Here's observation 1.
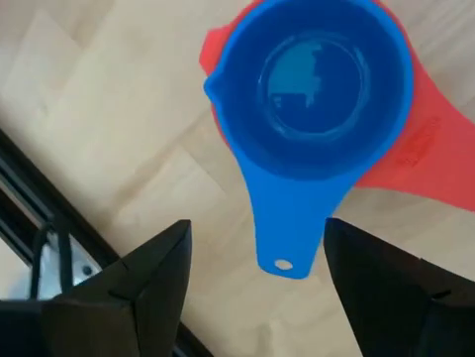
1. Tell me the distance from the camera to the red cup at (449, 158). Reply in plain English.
Estimated at 132 mm.
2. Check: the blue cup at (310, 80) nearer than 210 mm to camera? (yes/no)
yes
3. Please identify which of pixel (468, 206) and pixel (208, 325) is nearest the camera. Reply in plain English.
Looks like pixel (468, 206).
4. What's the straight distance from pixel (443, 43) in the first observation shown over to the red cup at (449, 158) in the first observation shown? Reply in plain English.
Close to 69 mm.
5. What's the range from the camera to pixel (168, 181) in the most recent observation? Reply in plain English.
It's about 232 mm away.
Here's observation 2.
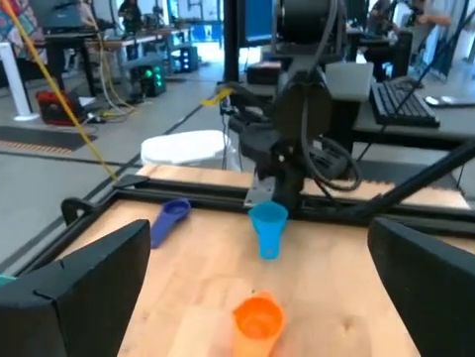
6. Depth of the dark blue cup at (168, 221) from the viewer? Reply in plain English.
Approximately 591 mm.
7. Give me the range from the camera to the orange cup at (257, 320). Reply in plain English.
Roughly 395 mm from the viewpoint.
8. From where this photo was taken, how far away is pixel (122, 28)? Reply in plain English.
Maybe 4605 mm.
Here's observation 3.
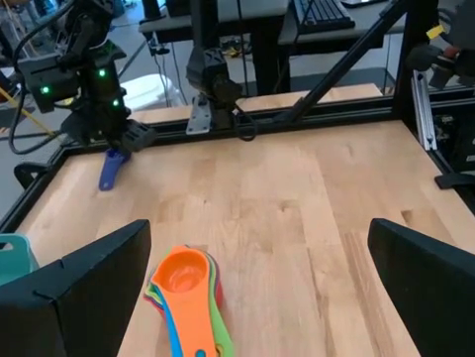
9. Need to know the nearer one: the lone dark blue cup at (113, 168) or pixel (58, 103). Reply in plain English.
Going with pixel (58, 103).
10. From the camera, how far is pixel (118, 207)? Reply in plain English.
Looks like 563 mm.
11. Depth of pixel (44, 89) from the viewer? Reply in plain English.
459 mm or so.
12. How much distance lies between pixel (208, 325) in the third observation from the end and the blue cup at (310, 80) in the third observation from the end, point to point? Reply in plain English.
The distance is about 207 mm.
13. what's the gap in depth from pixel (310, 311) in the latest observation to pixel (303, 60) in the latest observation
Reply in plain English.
About 666 mm further away.
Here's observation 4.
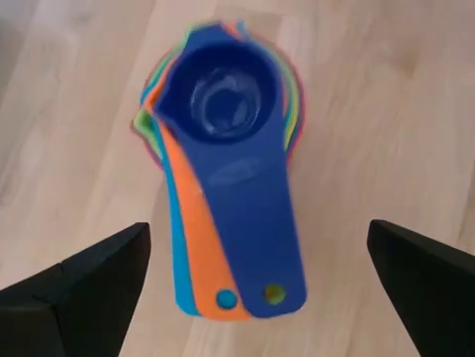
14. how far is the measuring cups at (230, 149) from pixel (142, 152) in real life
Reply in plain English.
Looks like 104 mm.
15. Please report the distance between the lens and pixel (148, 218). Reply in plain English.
214 mm.
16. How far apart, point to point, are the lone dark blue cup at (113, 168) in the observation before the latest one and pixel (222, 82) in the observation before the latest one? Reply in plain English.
Roughly 269 mm.
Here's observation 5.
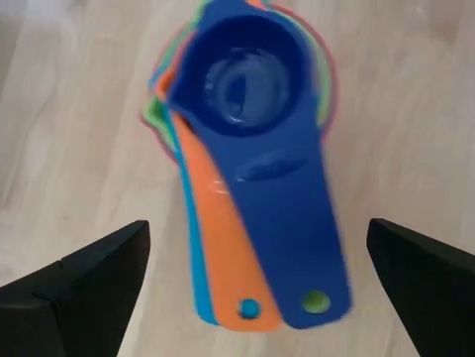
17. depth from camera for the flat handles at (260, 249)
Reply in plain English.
121 mm or so.
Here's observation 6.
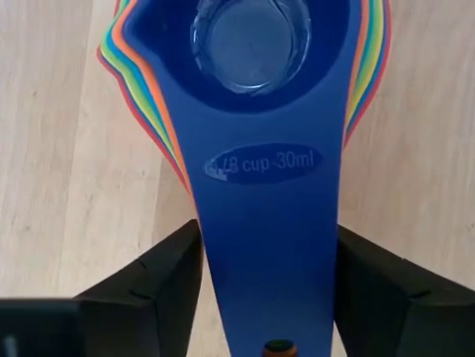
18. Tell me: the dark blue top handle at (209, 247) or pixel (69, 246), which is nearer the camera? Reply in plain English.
The dark blue top handle at (209, 247), I think.
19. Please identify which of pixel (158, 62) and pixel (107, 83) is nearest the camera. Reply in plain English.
Pixel (158, 62), it seems.
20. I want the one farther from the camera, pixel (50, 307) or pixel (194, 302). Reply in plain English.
Pixel (194, 302).
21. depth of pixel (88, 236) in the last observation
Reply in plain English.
Estimated at 160 mm.
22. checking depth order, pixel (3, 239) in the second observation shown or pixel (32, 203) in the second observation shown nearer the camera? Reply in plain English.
Pixel (3, 239) in the second observation shown, I think.
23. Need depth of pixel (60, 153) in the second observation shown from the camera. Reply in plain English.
Around 3164 mm.
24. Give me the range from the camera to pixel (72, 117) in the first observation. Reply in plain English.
Maybe 238 mm.
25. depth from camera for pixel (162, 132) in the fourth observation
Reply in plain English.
Roughly 147 mm from the viewpoint.
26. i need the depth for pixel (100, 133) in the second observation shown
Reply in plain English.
The camera is 3669 mm from pixel (100, 133) in the second observation shown.
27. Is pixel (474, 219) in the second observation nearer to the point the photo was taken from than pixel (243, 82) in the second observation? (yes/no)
yes
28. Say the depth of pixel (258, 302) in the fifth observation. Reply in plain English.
About 125 mm from the camera.
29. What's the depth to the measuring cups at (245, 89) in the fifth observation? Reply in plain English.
The measuring cups at (245, 89) in the fifth observation sits about 131 mm away.
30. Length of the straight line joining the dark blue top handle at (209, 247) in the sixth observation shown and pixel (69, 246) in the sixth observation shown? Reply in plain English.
Somewhere around 111 mm.
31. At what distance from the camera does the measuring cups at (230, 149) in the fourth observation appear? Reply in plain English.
Somewhere near 140 mm.
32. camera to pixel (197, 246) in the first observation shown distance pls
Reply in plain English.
The camera is 242 mm from pixel (197, 246) in the first observation shown.
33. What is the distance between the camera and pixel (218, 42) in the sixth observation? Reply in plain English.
Roughly 78 mm.
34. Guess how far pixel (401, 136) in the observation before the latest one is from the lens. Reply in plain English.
Somewhere near 183 mm.
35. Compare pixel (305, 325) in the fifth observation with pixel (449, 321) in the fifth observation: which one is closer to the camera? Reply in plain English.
Pixel (449, 321) in the fifth observation is closer.
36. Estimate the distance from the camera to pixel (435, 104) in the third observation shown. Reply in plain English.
Approximately 648 mm.
